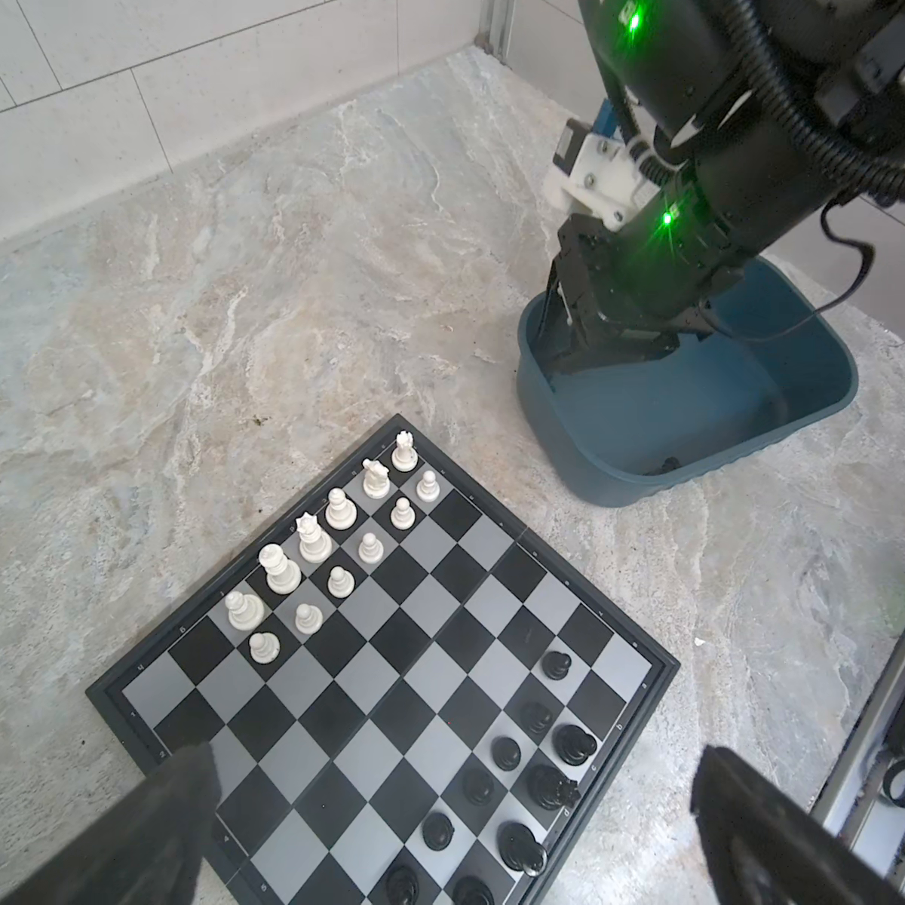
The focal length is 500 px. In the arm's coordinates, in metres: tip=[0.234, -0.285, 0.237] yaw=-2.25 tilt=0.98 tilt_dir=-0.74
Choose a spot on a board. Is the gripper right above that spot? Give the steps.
Board: pixel (403, 640)
Going straight down, the gripper lands at: (414, 784)
Gap right in the image: about -0.009 m
Gap up in the image: about 0.072 m
Image right, in the arm's axes = (cos(yaw), sin(yaw)) = (cos(-2.25), sin(-2.25)) = (-0.628, -0.778)
Image up, in the arm's axes = (-sin(yaw), cos(yaw)) = (0.778, -0.628)
Move = gap right * image right + gap up * image up = -0.009 * (-0.628, -0.778) + 0.072 * (0.778, -0.628) = (0.062, -0.038) m
Target = tip + move = (0.234, -0.285) + (0.062, -0.038) = (0.296, -0.323) m
Distance to move = sqrt(0.062^2 + (-0.038)^2) = 0.073 m
Lined up (within 0.02 m)? 0.073 >= 0.02, so no
